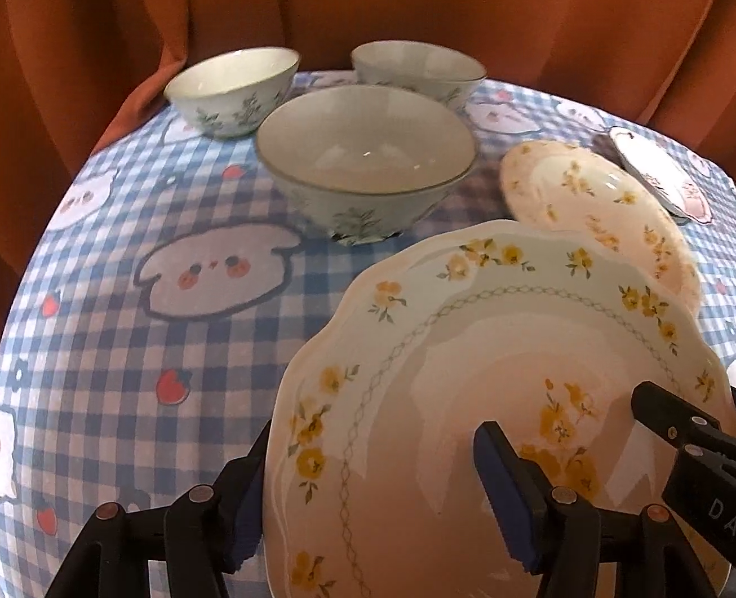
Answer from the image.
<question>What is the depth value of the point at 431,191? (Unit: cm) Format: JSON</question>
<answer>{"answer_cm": 15.7}</answer>
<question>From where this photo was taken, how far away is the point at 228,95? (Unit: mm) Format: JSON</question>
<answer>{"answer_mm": 223}</answer>
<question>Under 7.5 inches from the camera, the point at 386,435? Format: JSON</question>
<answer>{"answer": true}</answer>
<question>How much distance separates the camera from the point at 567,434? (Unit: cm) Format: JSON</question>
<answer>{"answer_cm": 11.8}</answer>
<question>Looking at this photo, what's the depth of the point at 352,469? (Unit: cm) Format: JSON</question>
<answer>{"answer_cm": 10.2}</answer>
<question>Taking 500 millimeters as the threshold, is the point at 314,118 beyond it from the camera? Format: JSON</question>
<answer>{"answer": false}</answer>
